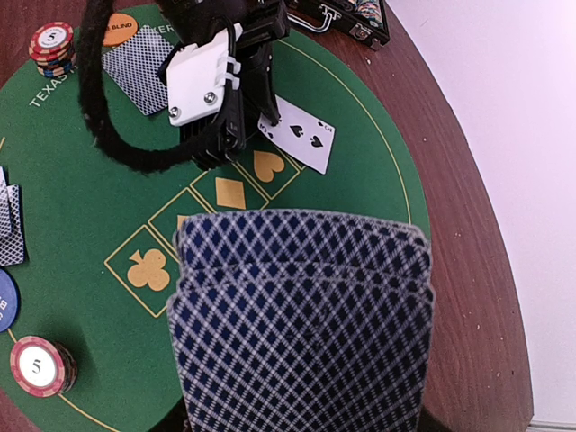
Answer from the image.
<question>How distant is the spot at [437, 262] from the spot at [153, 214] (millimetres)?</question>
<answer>Approx. 318 millimetres.</answer>
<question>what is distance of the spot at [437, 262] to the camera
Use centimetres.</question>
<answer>Approx. 34.5 centimetres.</answer>
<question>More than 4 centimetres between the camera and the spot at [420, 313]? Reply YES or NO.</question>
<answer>YES.</answer>
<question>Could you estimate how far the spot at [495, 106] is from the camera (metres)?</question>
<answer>Approx. 0.410 metres.</answer>
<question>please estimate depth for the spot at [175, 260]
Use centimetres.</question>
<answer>Approx. 21.4 centimetres.</answer>
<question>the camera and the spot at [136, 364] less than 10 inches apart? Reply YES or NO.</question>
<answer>YES.</answer>
